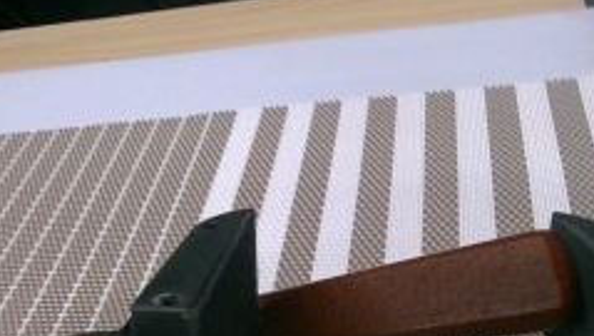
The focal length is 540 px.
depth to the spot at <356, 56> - 243 millimetres
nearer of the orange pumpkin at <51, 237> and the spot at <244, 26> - orange pumpkin not visible
